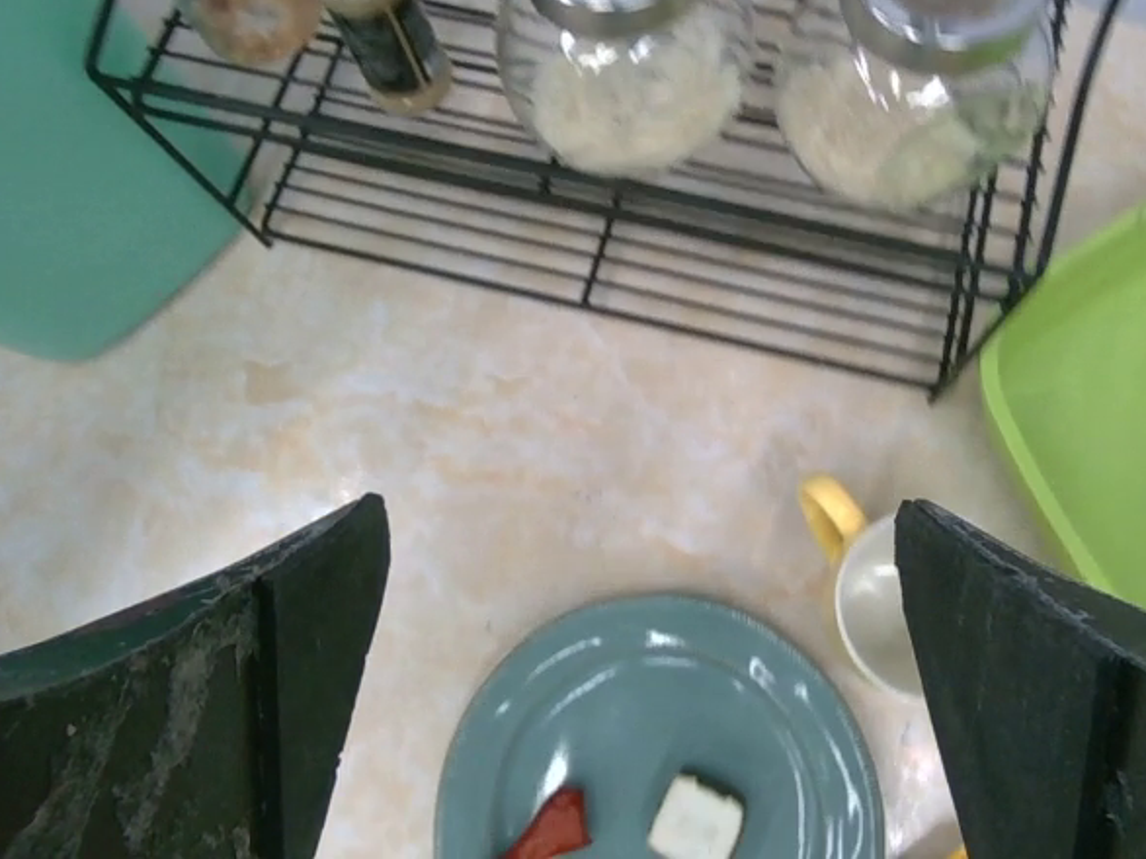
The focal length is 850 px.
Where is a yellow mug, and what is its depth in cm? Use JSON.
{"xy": [854, 537], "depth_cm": 36.9}
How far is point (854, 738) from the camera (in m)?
0.42
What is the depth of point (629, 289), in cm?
51.4
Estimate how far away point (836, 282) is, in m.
0.51
